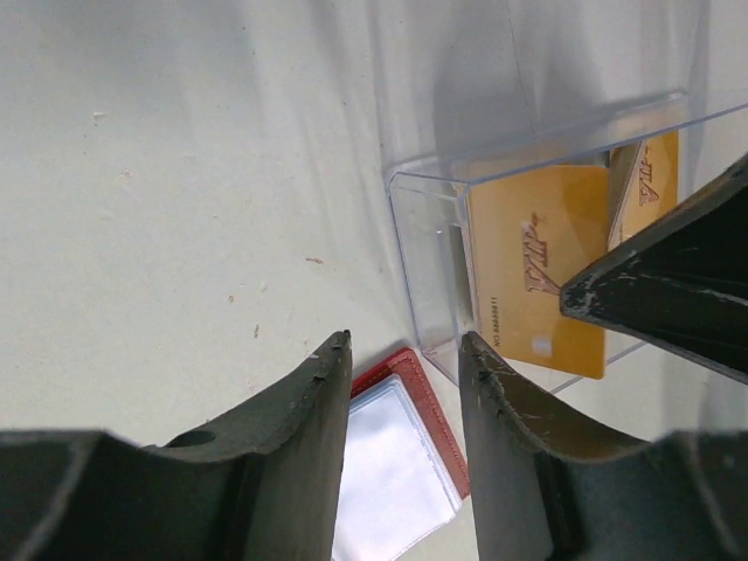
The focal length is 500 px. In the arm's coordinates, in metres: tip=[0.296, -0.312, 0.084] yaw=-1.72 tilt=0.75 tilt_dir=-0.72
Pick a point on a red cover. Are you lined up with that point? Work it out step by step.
Red cover: pixel (400, 365)
Spot straight below the gripper: (325, 286)
Offset right in the picture: about 0.034 m
Offset up in the picture: about -0.043 m
Picture right, in the arm's axes = (cos(yaw), sin(yaw)) = (cos(-1.72), sin(-1.72)) = (-0.149, -0.989)
Picture up, in the arm's axes = (-sin(yaw), cos(yaw)) = (0.989, -0.149)
Move = offset right * picture right + offset up * picture up = 0.034 * (-0.149, -0.989) + (-0.043) * (0.989, -0.149) = (-0.048, -0.027) m
Target = tip + move = (0.296, -0.312) + (-0.048, -0.027) = (0.248, -0.339) m
Distance to move = sqrt((-0.048)^2 + (-0.027)^2) = 0.055 m
Lined up (within 0.02 m)? 0.055 >= 0.02, so no
